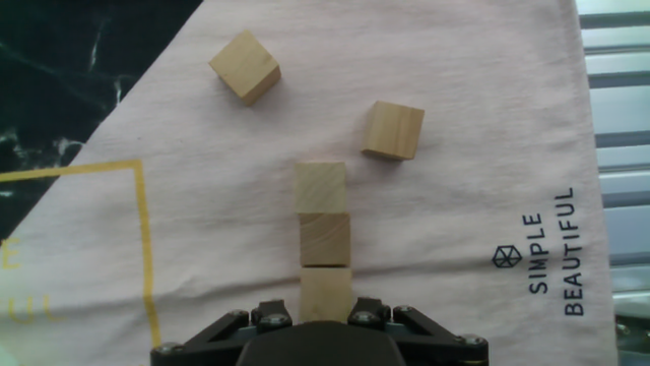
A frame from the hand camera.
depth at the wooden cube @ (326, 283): 27 cm
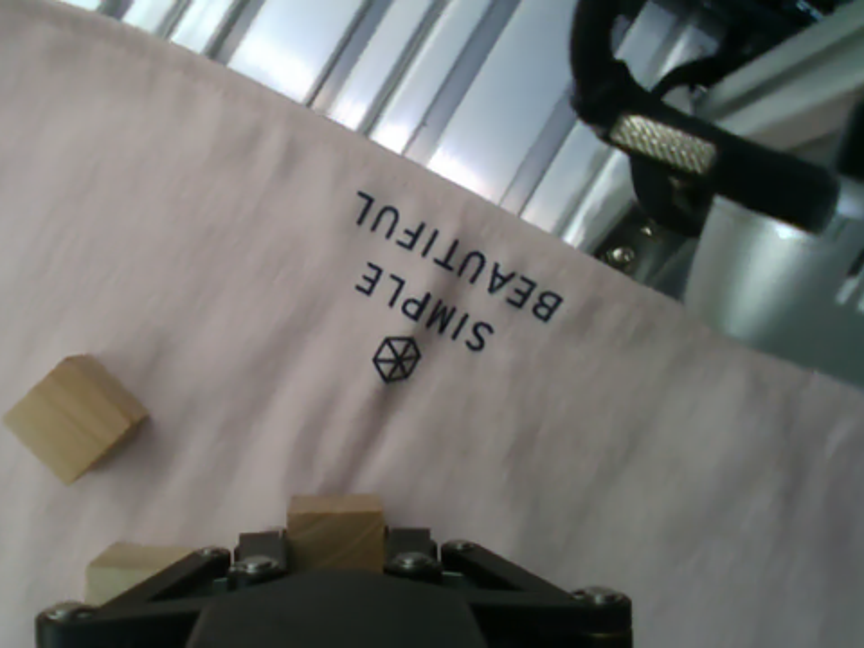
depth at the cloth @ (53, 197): 29 cm
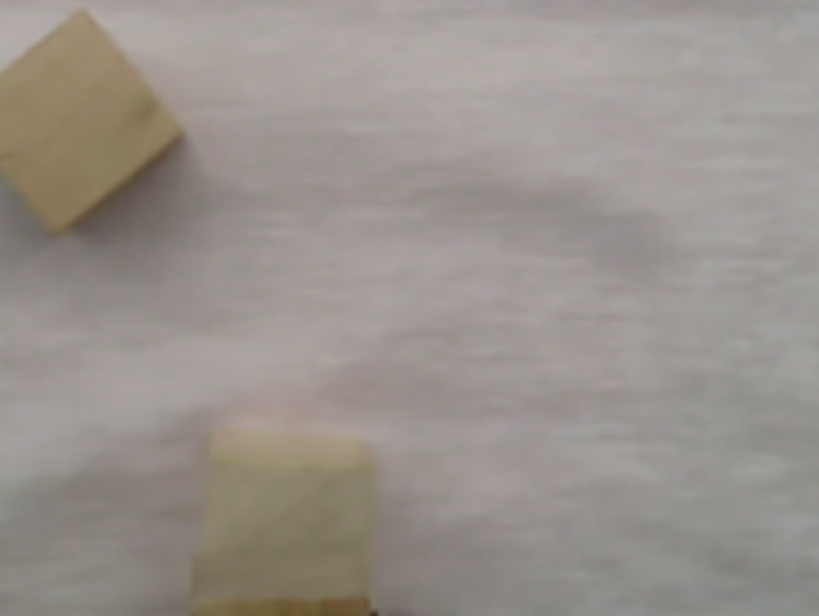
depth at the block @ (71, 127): 28 cm
